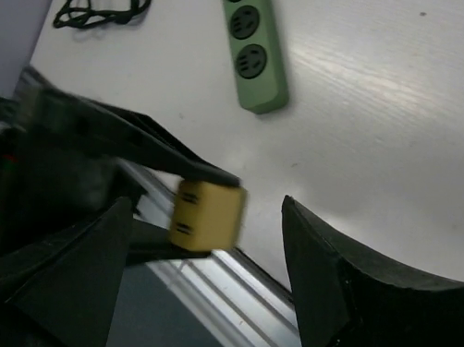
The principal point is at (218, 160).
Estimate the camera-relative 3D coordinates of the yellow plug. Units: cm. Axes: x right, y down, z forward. (-0.6, 2.8, 20.7)
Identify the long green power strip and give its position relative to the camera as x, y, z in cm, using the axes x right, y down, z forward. (4.4, -8.3, 36.7)
